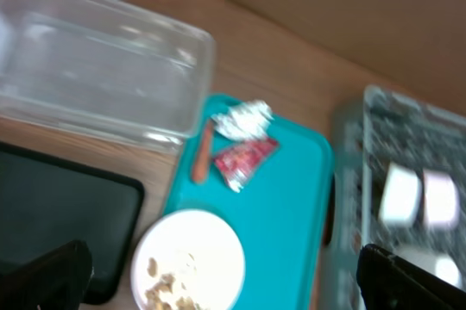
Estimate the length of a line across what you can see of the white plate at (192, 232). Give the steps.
True span ~ 18.5 cm
Opposite edges: (133, 259), (244, 260)
Span in the image = sqrt((244 - 133)**2 + (260 - 259)**2) = 111 px
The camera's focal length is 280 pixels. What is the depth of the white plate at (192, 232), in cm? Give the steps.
Distance = focal length * true span / span in the image = 280 * 18.5 / 111 = 46.7 cm
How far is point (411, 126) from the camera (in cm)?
64.1
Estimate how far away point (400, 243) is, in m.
0.56
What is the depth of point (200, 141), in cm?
51.0
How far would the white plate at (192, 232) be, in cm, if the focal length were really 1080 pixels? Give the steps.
Distance = focal length * true span / span in the image = 1080 * 18.5 / 111 = 180.0 cm
